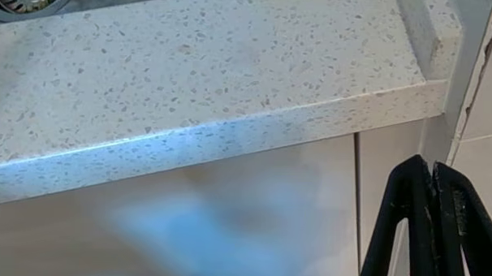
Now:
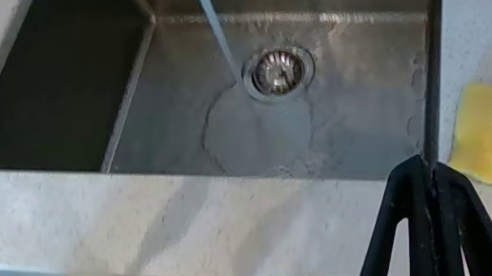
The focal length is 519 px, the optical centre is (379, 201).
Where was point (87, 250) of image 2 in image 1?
out of view
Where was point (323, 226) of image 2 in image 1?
[71, 74]
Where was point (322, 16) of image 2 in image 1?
out of view
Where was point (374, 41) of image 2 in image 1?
out of view
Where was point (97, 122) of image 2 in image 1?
out of view
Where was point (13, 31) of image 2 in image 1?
out of view
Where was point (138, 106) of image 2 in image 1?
out of view
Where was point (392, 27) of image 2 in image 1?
out of view
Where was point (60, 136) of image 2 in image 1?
out of view
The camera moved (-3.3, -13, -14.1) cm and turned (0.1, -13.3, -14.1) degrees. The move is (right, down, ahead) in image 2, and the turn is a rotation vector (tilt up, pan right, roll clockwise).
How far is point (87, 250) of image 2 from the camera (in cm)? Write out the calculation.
Match in image 1: out of view, so can't triangulate
Estimated depth ≈ 48.4 cm
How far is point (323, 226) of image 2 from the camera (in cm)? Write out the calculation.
Match in image 1: (71, 74)
Lens distortion: small
With the camera's turn undone = (71, 74) rotated by (-0.1, 13.3, 14.1) degrees = (250, 36)
Shift in y = 36 - 226 = -190 px
Pixels from centre = 36 - 201 = -165 px
Depth = (focal length · move down - pixels from centre · move ahead) / shift = (519 · (-13) - (-165) · (-14.1)) / (-190) = (-6747 - 2326.5) / (-190) = -9073.5 / (-190) = 47.8 cm
